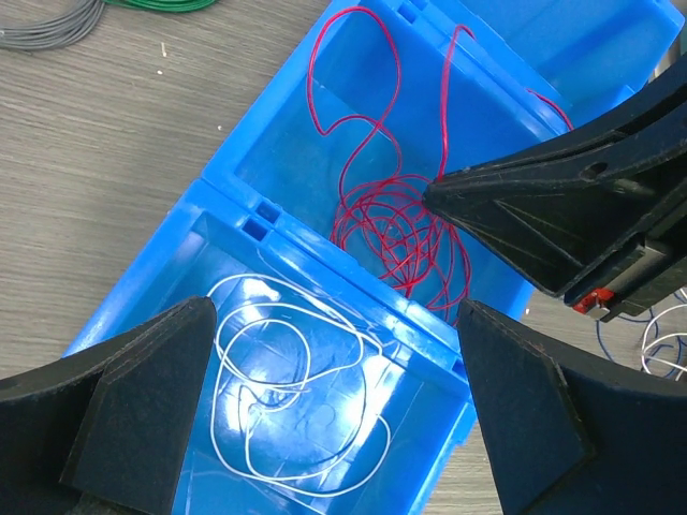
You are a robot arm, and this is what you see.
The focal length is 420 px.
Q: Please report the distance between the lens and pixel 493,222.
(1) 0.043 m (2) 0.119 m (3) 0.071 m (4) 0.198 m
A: 4
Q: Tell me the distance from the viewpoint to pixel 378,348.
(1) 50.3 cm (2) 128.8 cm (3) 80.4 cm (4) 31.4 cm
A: 4
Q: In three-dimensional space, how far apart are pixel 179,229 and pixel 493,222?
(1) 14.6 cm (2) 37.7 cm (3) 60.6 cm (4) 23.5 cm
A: 1
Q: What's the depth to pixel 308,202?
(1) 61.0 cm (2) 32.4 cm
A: 2
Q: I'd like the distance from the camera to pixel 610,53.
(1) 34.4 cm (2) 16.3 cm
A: 1
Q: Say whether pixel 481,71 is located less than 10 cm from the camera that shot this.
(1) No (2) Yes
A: 1
